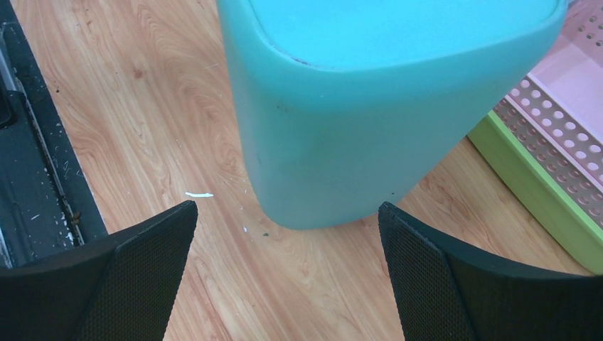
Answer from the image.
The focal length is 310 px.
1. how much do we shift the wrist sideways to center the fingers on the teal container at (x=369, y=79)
right by 3.7 cm
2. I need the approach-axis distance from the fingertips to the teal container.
3.8 cm
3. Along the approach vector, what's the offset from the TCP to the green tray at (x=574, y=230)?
7.6 cm
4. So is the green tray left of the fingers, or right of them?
right
